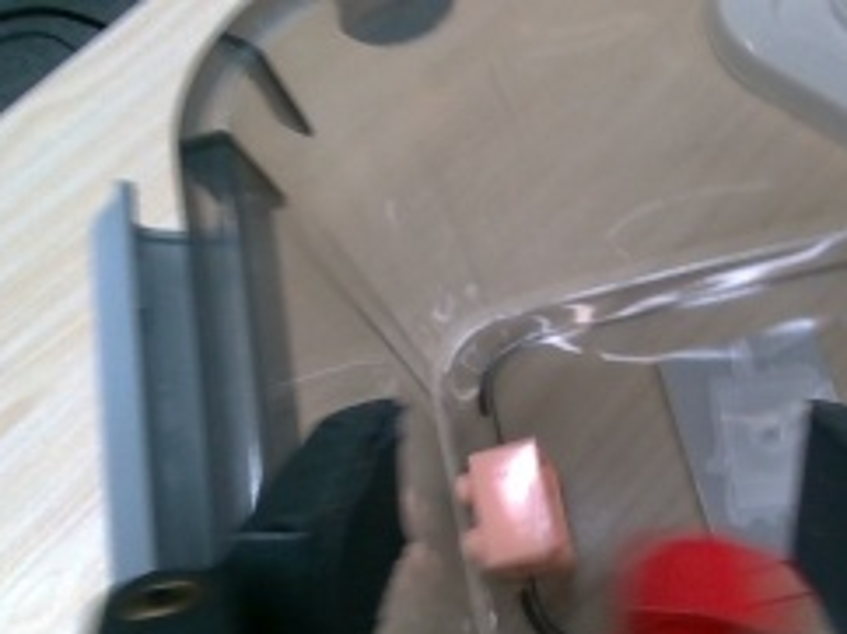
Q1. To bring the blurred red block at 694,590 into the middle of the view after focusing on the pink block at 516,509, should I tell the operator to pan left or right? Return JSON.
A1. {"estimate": "right"}

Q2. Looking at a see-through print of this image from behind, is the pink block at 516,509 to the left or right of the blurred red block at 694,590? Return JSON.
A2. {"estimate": "right"}

